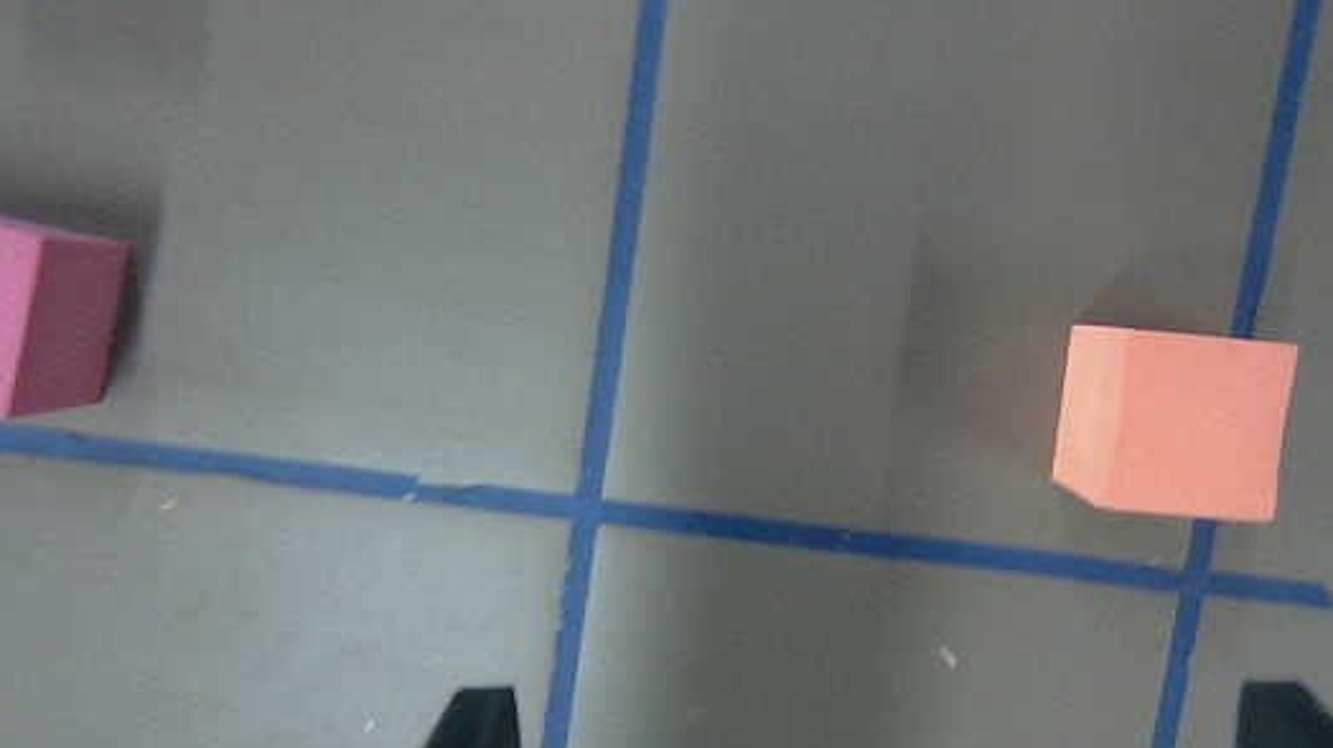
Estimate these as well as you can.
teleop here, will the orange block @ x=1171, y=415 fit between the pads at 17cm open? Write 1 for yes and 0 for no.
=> 1
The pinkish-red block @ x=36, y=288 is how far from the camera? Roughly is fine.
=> approximately 38cm
